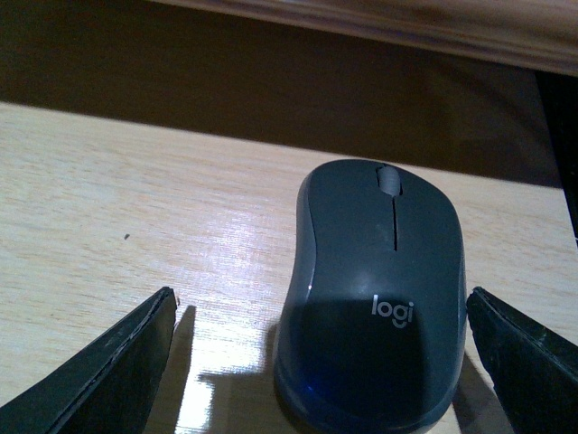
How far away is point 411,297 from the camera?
0.10 m

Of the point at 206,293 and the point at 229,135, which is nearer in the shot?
the point at 206,293

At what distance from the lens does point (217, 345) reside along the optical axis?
11.7 centimetres

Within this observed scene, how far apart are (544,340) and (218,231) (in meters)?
0.10

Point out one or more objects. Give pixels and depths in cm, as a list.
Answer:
- mouse [370,298]: 9.7 cm
- pale pull-out shelf [135,208]: 13.6 cm

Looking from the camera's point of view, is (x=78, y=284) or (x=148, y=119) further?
(x=148, y=119)

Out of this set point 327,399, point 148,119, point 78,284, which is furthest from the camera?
point 148,119

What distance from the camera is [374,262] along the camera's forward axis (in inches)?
4.07

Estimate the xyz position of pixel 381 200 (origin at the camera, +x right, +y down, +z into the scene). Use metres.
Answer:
(0.030, -0.007, 0.118)

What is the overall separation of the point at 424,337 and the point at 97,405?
7.8cm

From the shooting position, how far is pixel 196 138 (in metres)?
0.15

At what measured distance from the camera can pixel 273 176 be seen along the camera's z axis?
0.15 meters

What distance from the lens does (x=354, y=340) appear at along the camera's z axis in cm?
9.3

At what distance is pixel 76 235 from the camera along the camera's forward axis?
0.421 feet

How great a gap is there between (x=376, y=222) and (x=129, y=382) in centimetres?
7.9

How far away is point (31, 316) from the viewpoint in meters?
0.11

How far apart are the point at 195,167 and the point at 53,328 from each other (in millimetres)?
75

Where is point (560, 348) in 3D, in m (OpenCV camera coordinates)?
(0.057, 0.027, 0.075)
